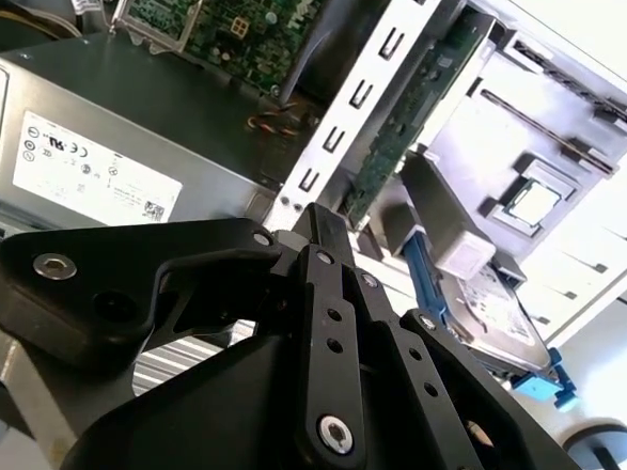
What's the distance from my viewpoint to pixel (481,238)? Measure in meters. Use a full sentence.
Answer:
The range from the camera to pixel (481,238) is 0.248 m.
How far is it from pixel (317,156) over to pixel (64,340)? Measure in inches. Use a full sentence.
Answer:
The estimated distance from pixel (64,340) to pixel (317,156) is 5.6 in.
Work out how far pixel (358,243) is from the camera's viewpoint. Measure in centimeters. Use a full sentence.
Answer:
The depth of pixel (358,243) is 28.9 cm.
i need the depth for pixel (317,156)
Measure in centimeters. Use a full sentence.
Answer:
In camera coordinates, pixel (317,156) has a depth of 18.9 cm.
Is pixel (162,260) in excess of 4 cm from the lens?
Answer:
yes
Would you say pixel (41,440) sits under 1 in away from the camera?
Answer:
no
